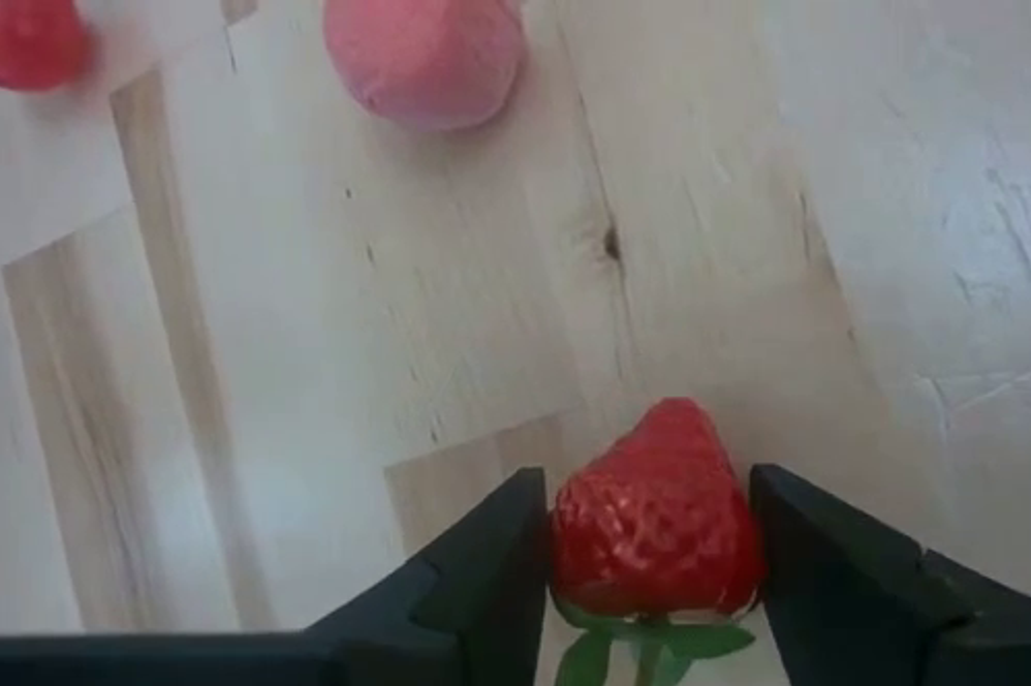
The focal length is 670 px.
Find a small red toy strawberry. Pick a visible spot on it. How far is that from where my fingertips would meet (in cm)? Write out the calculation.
Where the fingertips would meet: at (649, 490), depth: about 10.9 cm
Small red toy strawberry: at (653, 527), depth: about 8.8 cm
Ahead = object depth - fingertip depth = 8.8 - 10.9 = -2.1 cm
Right of the fingertips: about -0.1 cm
Down from the fingertips: about 0.1 cm
Distance = sqrt(ahead^2 + right^2 + down^2) = sqrt((-2.1)^2 + (-0.1)^2 + 0.1^2) = 2.1 cm
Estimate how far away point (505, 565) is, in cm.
7.1
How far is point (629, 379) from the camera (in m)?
0.12
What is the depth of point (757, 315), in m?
0.11
